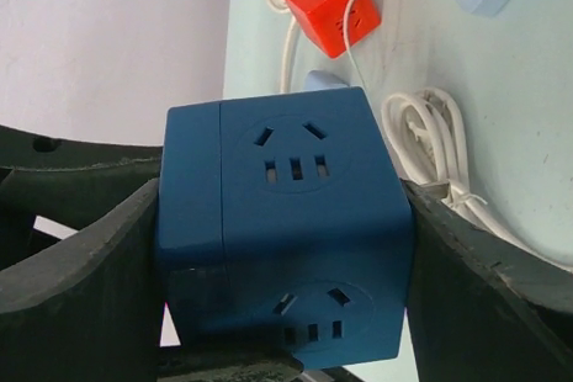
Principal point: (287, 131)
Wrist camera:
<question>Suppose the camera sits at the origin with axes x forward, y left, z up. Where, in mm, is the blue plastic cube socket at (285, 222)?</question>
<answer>(119, 1, -20)</answer>
